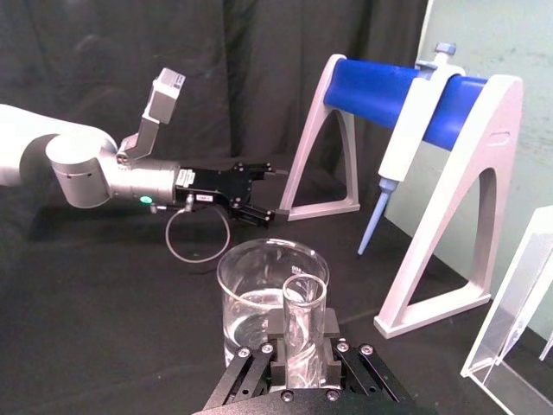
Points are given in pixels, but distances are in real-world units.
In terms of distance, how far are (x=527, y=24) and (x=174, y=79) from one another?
2.234ft

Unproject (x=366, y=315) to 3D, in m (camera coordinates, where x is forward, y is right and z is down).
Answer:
(0.420, 0.112, 0.132)

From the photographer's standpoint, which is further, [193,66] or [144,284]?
[193,66]

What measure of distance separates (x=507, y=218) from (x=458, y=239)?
5.66 inches

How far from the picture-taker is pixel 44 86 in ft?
2.36

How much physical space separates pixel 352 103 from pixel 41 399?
480 mm

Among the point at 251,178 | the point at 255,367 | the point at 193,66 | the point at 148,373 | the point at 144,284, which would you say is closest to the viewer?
the point at 255,367

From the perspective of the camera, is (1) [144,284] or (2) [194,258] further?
(2) [194,258]

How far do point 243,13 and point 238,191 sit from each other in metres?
0.52

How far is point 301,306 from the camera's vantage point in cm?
12.5

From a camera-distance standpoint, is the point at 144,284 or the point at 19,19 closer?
the point at 144,284

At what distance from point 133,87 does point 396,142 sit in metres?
0.64

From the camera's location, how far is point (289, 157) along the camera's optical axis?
0.92 meters

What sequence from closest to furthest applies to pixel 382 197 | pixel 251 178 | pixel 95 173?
pixel 382 197 → pixel 95 173 → pixel 251 178

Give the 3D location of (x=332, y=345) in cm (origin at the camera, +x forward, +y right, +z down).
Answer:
(14.0, 2.3, 5.7)

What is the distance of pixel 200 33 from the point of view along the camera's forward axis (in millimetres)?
746

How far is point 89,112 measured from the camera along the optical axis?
76.7 cm

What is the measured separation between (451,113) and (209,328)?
34.0 centimetres

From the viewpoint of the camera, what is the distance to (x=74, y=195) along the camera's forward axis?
0.43 meters

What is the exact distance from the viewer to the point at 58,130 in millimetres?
434

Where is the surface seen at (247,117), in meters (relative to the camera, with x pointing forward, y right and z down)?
(0.875, -0.073, -0.234)

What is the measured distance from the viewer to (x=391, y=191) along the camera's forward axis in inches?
14.76

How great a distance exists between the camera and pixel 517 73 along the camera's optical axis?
663 millimetres
